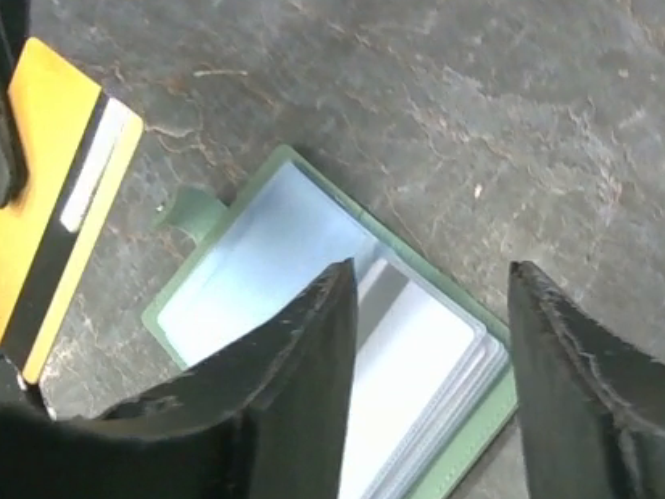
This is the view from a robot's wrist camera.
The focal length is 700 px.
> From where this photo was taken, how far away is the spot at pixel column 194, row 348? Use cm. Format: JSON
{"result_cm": 31.8}
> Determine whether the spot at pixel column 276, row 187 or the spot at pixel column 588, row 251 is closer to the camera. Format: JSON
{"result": "spot at pixel column 588, row 251"}
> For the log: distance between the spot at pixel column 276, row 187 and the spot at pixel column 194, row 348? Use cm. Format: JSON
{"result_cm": 7.8}
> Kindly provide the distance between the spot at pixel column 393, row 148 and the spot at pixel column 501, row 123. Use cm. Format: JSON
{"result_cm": 4.9}
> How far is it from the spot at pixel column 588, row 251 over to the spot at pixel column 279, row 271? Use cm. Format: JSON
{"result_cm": 12.9}
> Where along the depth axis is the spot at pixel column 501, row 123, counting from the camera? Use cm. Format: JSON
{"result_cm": 28.0}
